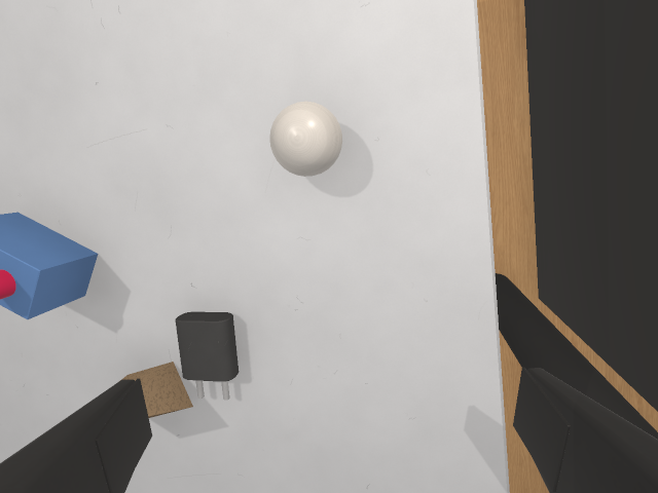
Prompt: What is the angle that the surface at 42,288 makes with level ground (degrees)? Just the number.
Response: 90

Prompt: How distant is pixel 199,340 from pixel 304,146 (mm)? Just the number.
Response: 145

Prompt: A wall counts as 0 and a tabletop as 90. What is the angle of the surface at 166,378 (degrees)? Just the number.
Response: 0

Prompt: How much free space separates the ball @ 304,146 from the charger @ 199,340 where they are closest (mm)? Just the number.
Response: 105

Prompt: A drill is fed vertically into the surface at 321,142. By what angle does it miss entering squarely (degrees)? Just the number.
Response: 37

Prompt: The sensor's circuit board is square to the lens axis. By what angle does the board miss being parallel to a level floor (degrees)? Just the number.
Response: 15

